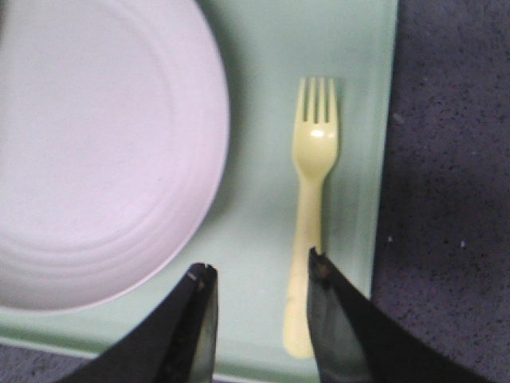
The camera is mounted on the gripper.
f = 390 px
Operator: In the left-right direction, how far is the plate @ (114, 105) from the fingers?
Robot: 8.8 centimetres left
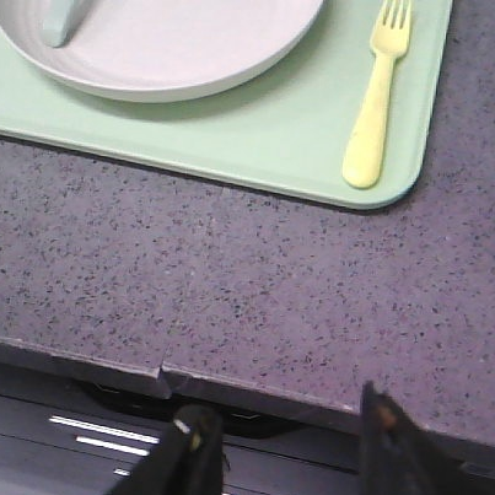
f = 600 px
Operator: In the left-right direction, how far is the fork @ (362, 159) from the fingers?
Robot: 4.6 centimetres right
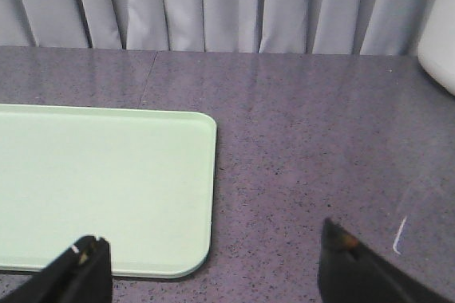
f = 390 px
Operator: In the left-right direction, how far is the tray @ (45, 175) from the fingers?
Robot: 18.2 centimetres left
